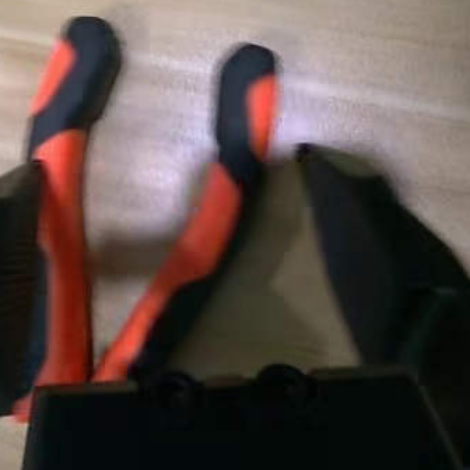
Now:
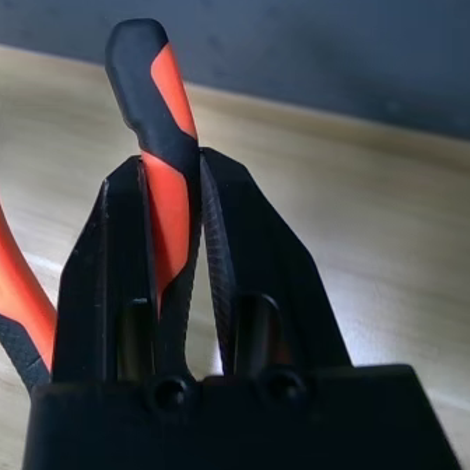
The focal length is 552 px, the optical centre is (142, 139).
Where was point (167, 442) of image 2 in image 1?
on the gripper
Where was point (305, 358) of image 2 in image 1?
on the gripper
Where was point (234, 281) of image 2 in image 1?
on the gripper
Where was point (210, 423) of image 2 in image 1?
on the gripper
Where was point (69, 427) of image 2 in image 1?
on the gripper
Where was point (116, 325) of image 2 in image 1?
on the gripper
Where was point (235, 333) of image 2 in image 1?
on the gripper
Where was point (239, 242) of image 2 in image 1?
on the gripper
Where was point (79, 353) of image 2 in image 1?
on the gripper
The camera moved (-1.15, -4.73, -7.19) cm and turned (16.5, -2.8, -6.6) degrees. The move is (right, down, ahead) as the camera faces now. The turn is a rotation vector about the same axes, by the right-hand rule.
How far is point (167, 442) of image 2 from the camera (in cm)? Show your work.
Same point in image 1: it moves with the camera, so can't triangulate
Depth by eye ≈ 5.8 cm
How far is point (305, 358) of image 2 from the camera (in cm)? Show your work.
Same point in image 1: it moves with the camera, so can't triangulate
Depth by eye ≈ 7.3 cm
